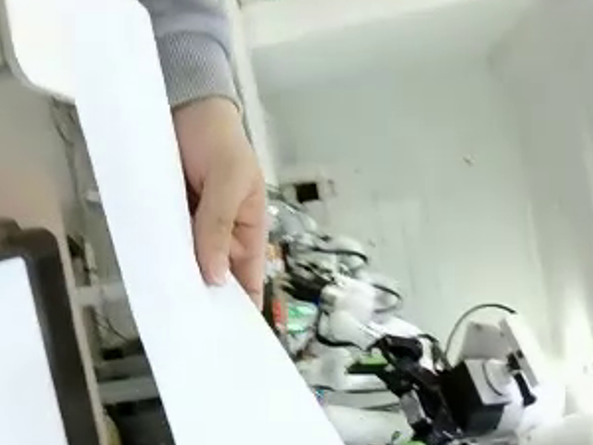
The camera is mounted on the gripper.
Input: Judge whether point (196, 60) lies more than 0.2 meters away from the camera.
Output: yes
